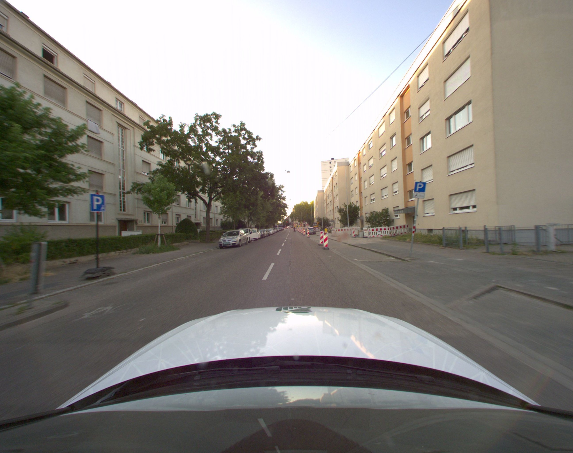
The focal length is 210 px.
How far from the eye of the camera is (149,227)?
2661 centimetres

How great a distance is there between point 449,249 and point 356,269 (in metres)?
6.97

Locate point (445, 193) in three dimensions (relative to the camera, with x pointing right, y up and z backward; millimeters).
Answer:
(11639, 2359, -16095)

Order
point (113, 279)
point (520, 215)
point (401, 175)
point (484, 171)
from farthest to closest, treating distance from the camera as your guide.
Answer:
point (401, 175), point (484, 171), point (520, 215), point (113, 279)

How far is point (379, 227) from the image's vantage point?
2565cm

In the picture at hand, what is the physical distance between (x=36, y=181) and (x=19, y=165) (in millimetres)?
1310

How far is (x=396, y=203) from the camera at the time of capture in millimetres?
24693

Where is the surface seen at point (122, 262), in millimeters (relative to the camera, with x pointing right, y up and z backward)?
(-8415, -1854, -10715)

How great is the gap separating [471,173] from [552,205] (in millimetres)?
4013

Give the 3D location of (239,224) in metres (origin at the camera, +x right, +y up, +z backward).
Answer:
(-12.43, 0.12, -52.21)

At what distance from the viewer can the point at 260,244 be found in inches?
753

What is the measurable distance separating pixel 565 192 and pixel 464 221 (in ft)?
14.6

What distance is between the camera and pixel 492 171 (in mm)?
12008

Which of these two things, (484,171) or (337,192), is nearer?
(484,171)

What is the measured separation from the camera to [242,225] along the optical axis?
2064 inches

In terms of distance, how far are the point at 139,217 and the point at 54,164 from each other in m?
18.9

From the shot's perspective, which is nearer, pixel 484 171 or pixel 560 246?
pixel 560 246

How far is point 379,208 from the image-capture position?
30.6m

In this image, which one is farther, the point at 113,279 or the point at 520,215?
the point at 520,215

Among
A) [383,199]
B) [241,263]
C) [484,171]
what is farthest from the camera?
[383,199]

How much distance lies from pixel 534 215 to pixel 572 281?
9.79 metres

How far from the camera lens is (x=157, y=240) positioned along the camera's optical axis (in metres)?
16.9

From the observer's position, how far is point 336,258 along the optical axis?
407 inches
